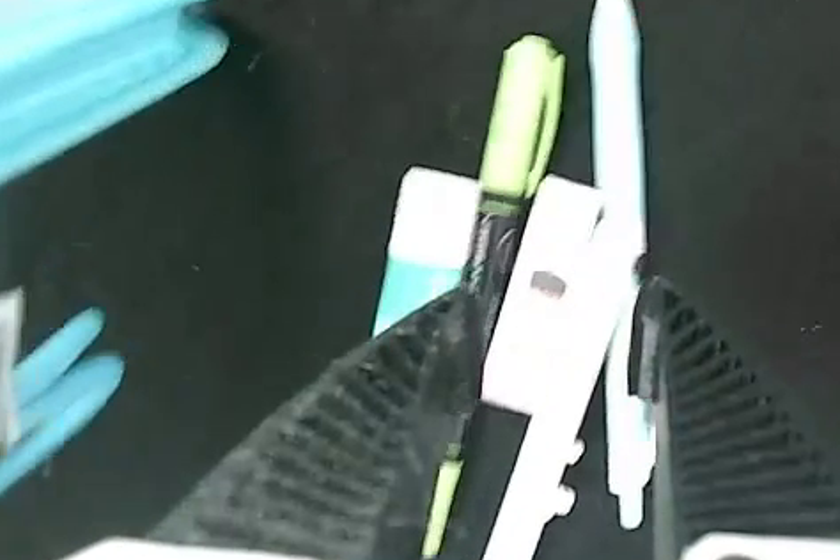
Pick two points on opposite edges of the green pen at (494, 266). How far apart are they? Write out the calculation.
Actual size ≈ 14.4 cm
Edge pixels: (435, 555), (541, 38)
Size in pixels = √((541 − 435)² + (555 − 38)²) = 528 px
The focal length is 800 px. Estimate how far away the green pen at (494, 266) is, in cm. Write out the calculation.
Depth = focal length × actual size / size in pixels = 800 × 14.4 / 528 = 21.8 cm
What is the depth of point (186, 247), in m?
0.222
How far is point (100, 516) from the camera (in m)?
0.223
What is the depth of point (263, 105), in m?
0.222
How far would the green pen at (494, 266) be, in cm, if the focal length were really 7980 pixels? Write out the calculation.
Depth = focal length × actual size / size in pixels = 7980 × 14.4 / 528 = 217.6 cm
